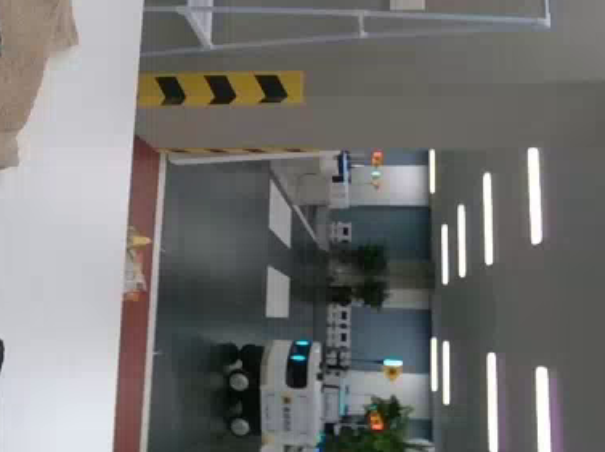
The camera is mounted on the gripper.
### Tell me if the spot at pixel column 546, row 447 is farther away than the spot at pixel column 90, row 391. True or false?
True

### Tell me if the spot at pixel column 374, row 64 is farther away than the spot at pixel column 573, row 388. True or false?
False

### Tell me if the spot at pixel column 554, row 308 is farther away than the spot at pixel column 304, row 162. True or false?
False

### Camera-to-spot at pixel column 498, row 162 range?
~7.97 m

